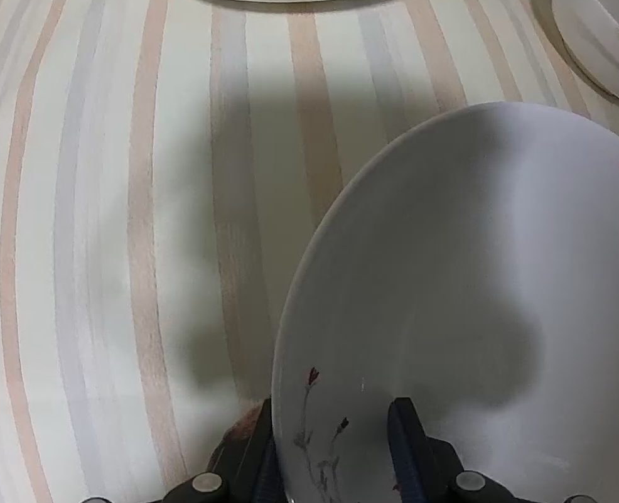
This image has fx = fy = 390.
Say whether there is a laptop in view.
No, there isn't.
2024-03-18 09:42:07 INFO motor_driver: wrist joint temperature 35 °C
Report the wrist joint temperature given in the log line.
The wrist joint temperature is 35 °C.
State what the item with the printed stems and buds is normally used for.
Serving or eating food
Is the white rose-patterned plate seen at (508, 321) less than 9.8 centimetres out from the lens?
Nope
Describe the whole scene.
A black gripper is at the edge of a white plate decorated with thin stems and small red buds. The surface below has pale stripes, with shadows falling across it. Parts of other white dishes show at the top and top right.
